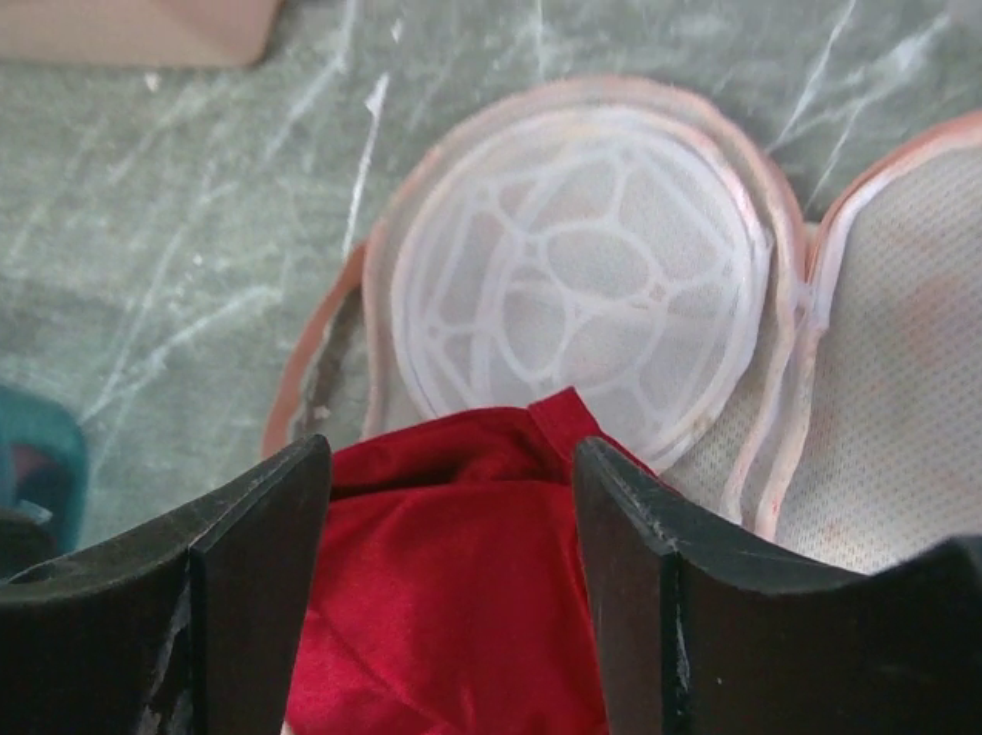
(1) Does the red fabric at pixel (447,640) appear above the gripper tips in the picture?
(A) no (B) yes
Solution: A
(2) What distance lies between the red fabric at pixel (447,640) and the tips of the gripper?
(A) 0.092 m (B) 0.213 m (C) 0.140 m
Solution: A
